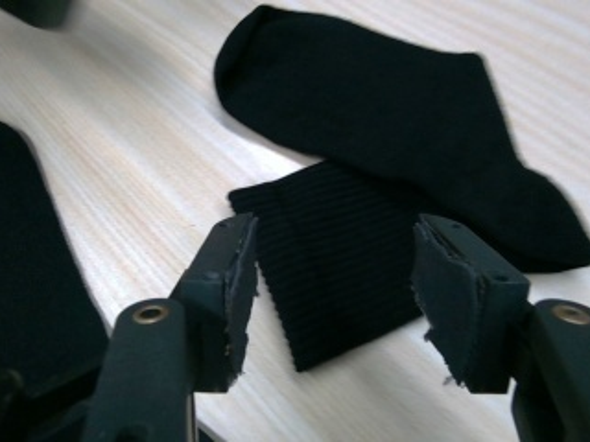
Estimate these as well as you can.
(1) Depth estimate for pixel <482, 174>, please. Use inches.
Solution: approximately 6.5 in
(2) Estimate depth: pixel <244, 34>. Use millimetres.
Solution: approximately 207 mm
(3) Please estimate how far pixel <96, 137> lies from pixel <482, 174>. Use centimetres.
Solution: approximately 17.5 cm
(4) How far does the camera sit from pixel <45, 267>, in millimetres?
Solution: approximately 164 mm
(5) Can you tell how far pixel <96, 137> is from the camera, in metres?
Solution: approximately 0.191 m
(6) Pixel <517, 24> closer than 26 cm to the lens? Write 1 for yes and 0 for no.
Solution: 1
